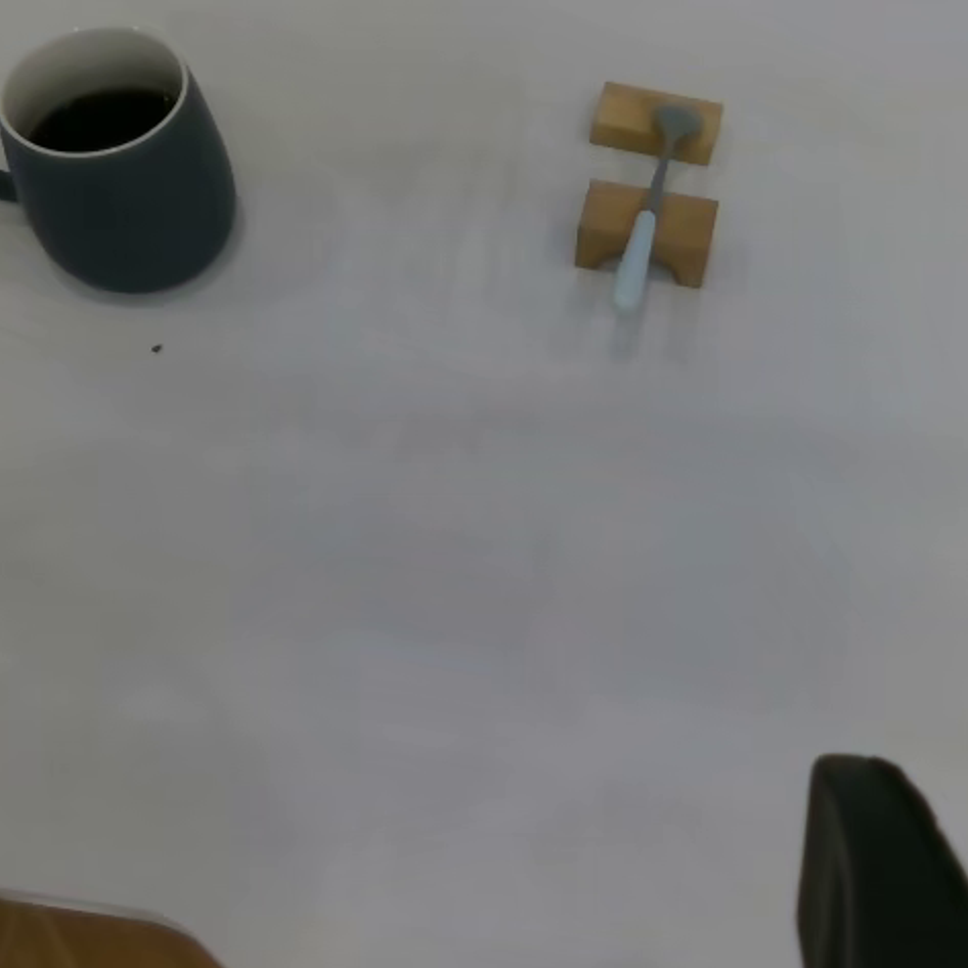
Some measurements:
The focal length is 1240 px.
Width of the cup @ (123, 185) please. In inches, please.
3.6 inches
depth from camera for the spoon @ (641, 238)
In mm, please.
549 millimeters
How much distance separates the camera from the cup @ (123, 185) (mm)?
521 millimeters
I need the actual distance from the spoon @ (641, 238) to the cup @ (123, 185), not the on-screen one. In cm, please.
22.1 centimeters
